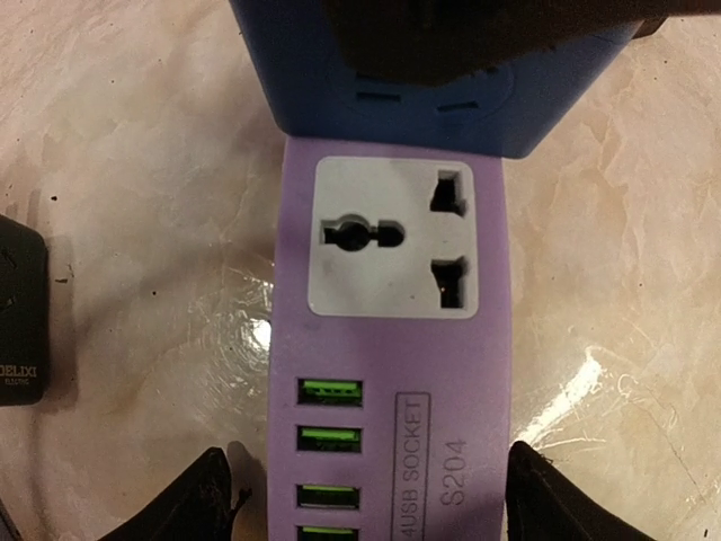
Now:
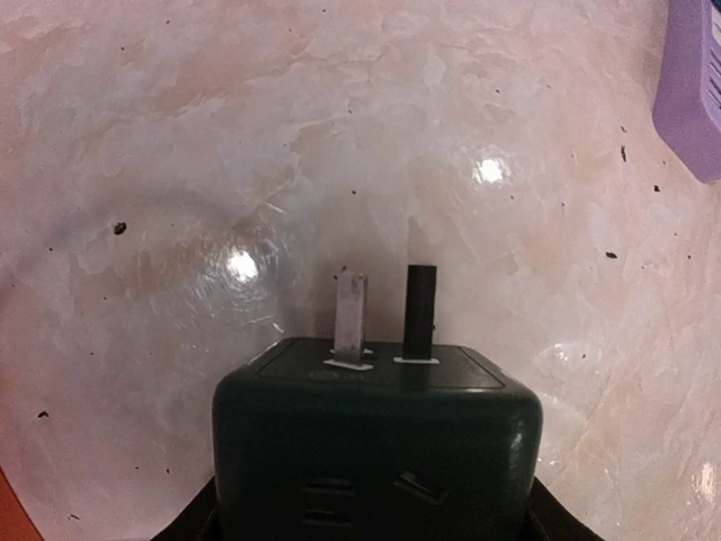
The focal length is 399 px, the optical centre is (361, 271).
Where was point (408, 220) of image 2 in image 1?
[44, 137]
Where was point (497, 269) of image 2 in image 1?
[99, 134]
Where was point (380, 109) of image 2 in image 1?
[37, 85]
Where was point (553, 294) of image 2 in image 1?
[151, 127]
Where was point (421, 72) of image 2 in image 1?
[63, 48]
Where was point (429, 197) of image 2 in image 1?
[57, 116]
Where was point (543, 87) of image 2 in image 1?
out of view
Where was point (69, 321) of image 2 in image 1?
out of view
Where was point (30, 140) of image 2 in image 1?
out of view
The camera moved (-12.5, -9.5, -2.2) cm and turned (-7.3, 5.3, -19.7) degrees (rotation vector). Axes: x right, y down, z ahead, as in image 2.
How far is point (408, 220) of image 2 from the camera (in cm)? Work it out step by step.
Same point in image 1: (44, 137)
Lens distortion: too large to triangulate
Depth by eye ≈ 12.0 cm
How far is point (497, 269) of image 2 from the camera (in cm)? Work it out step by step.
Same point in image 1: (99, 134)
Lens distortion: too large to triangulate
Depth by eye ≈ 12.4 cm
